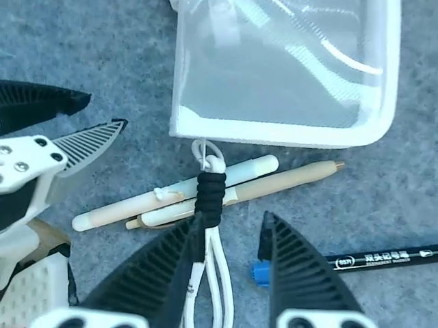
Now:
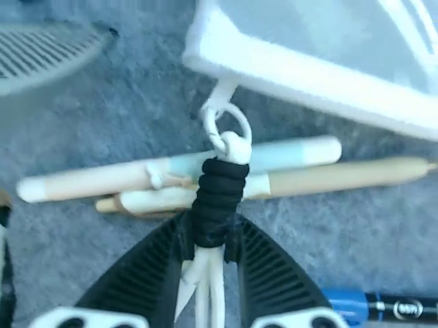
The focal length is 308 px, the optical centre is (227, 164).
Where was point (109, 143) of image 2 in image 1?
[129, 188]
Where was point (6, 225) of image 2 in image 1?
[67, 255]
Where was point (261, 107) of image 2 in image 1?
[224, 146]
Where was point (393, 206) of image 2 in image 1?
[322, 195]
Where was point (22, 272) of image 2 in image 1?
[83, 286]
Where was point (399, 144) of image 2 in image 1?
[316, 154]
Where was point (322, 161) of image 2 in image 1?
[268, 172]
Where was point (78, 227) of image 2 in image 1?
[117, 248]
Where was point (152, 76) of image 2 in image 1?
[151, 139]
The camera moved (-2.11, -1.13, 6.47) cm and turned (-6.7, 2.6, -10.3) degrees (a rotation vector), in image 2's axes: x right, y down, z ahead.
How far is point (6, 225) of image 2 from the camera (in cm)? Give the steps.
Match in image 1: (67, 255)
Lens distortion: small
With the camera's turn undone = (67, 255) rotated by (6.7, -2.6, 10.3) degrees = (42, 188)
Disparity in y = 188 - 225 = -37 px
Pixels from centre = 188 - 164 = 24 px
Depth = (focal length * move down - pixels from centre * move ahead) / disparity = (308 * (-1.13) - 24 * 6.47) / (-37) = (-348.04 - 155.28) / (-37) = -503.32 / (-37) = 13.6 cm
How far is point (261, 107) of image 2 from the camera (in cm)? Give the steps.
Match in image 1: (224, 146)
Lens distortion: small
With the camera's turn undone = (224, 146) rotated by (6.7, -2.6, 10.3) degrees = (217, 108)
Disparity in x = 217 - 261 = -44 px
Pixels from centre = 217 - 227 = -10 px
Depth = (focal length * move right - pixels from centre * move ahead) / disparity = (308 * (-2.11) - (-10) * 6.47) / (-44) = (-649.88 - (-64.7)) / (-44) = -585.18 / (-44) = 13.3 cm
